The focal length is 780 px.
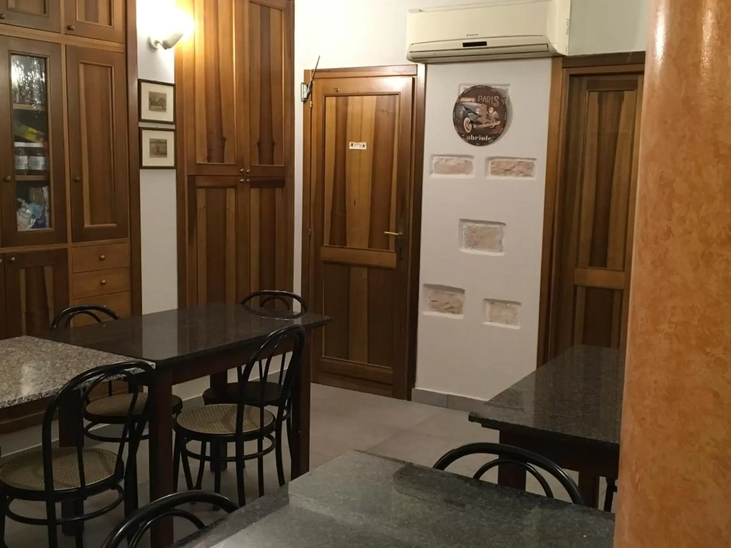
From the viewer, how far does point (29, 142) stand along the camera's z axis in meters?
3.74

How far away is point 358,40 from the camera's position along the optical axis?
4969 millimetres

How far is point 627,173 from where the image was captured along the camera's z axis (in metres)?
4.26

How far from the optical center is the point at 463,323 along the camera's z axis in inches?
187

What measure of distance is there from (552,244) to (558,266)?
0.47 ft

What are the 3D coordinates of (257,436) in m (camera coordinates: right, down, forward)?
(-0.42, 0.63, 3.03)

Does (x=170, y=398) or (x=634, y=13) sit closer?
(x=170, y=398)

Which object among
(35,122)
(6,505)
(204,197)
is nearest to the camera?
(6,505)

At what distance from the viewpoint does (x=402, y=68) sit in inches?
188

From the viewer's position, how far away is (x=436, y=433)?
4368 mm

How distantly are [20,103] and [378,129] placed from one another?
2098 mm

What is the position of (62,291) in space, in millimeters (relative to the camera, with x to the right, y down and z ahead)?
(-1489, 87, 3895)

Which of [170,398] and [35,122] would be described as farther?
[35,122]

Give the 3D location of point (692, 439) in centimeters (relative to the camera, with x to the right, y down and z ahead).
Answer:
(24, 12, 57)

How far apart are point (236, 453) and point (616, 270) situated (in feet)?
7.95

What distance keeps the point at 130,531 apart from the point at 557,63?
3.55 meters

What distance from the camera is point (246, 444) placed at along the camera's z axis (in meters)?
3.88

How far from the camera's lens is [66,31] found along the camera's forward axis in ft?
12.5

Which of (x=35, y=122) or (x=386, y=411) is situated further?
(x=386, y=411)

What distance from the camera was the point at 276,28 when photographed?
506 cm

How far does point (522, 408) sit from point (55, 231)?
8.66ft

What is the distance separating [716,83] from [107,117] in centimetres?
390

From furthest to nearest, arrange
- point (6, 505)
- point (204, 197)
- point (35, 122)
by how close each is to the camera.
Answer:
point (204, 197) → point (35, 122) → point (6, 505)
